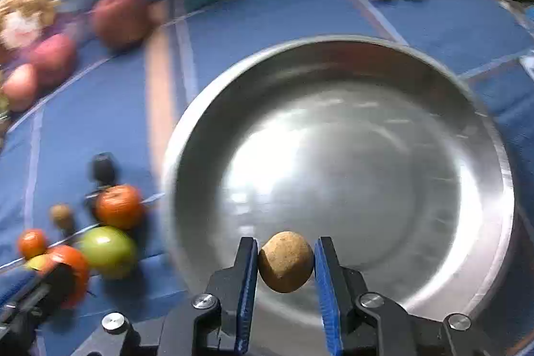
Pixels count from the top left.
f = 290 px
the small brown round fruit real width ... 2.4 cm
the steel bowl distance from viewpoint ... 16.5 cm
